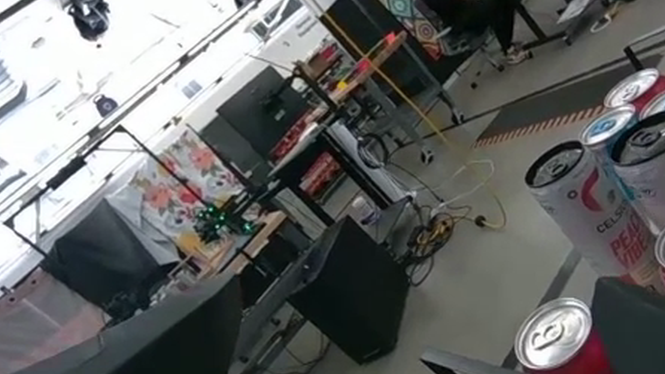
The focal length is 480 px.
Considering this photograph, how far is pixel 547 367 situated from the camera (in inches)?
10.61

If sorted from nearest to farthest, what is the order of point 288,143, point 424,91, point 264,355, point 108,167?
point 264,355 → point 288,143 → point 108,167 → point 424,91

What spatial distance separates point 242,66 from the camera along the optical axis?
4.823m

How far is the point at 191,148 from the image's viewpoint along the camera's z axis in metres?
4.203

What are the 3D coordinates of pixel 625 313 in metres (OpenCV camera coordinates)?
(0.057, 0.025, 0.088)

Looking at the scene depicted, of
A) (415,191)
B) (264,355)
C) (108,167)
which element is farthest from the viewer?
(108,167)

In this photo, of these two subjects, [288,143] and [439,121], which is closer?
[288,143]

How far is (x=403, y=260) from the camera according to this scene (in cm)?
310.2

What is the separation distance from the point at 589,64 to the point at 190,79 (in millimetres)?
3363

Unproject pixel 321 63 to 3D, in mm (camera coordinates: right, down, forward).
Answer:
(-94, -1173, 4687)

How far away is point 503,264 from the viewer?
2.256m

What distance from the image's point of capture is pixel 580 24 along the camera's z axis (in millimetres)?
3783

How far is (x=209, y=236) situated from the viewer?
325.7 centimetres

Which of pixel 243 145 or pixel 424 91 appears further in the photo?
pixel 424 91

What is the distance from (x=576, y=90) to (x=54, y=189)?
12.994ft

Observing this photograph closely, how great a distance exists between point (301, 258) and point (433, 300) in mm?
773

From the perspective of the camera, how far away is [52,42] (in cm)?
406.1

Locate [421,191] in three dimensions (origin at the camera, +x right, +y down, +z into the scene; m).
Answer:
(0.708, 0.037, 3.786)

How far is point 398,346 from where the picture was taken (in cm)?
240.6

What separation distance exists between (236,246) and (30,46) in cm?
256.0

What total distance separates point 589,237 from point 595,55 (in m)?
3.473

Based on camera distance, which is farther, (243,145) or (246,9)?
(246,9)

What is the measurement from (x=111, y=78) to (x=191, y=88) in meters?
0.654
